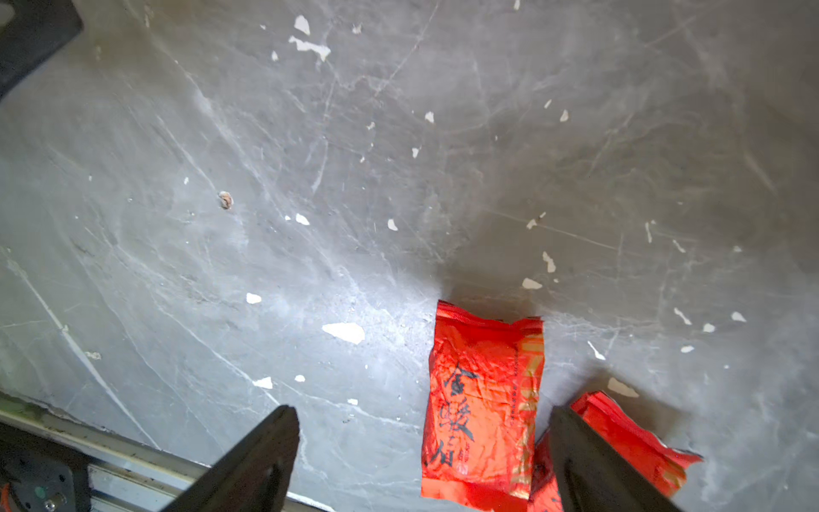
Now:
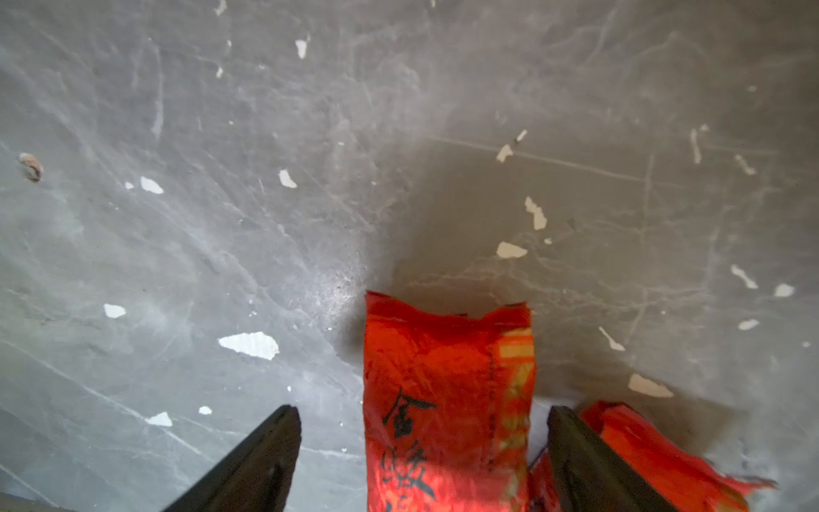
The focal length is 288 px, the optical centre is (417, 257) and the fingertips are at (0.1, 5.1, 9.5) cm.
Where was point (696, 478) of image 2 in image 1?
[651, 453]
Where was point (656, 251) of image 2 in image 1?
[625, 293]
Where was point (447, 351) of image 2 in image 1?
[487, 343]
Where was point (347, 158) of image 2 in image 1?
[433, 216]
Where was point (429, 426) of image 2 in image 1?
[474, 390]
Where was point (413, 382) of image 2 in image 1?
[465, 361]
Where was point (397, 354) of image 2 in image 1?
[455, 342]
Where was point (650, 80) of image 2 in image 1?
[620, 192]
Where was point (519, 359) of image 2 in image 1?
[534, 352]
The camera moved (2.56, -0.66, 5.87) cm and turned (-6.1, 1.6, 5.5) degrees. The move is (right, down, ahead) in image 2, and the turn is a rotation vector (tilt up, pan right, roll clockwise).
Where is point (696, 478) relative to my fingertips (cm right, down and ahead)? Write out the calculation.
Same point in image 1: (651, 453)
Lens distortion: small
Corrected for the turn = (651, 453) rotated by (6.1, -1.6, -5.5) degrees = (640, 387)
Shift in y = 387 − 478 = -91 px
Pixels from centre = 387 − 257 = 130 px
Depth = (focal length × move down − pixels from centre × move ahead) ÷ shift = (288 × (-0.66) − 130 × 5.87) ÷ (-91) = (-190.08 − 763.1) ÷ (-91) = -953.18 ÷ (-91) = 10.5 cm
Right of the camera ≈ 10.2 cm
Down from the camera ≈ 7.6 cm
From the fingertips = (right, down, depth) − fingertips = (10.2, 7.6, 10.5) − (0.1, 5.1, 9.5) = (10.1, 2.5, 1.0) cm
Would the fingertips close on that exact spot? no
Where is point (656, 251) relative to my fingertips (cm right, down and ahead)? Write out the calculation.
Same point in image 1: (625, 293)
Lens distortion: small
Corrected for the turn = (625, 293) rotated by (6.1, -1.6, -5.5) degrees = (613, 243)
Shift in x = 613 − 656 = -43 px
Pixels from centre = 613 − 417 = 196 px
Depth = (focal length × move right − pixels from centre × move ahead) ÷ shift = (288 × 2.56 − 196 × 5.87) ÷ (-43) = (737.28 − 1150.52) ÷ (-43) = -413.24 ÷ (-43) = 9.6 cm
Right of the camera = (x − centre x) × depth ÷ focal length = (656 − 417) × 9.6 ÷ 288 = 8.0 cm
Down from the camera = (y − centre y) × depth ÷ focal length = (251 − 257) × 9.6 ÷ 288 = -0.2 cm
From the fingertips = (right, down, depth) − fingertips = (8.0, -0.2, 9.6) − (0.1, 5.1, 9.5) = (7.9, -5.3, 0.1) cm
Would the fingertips close on that exact spot? no
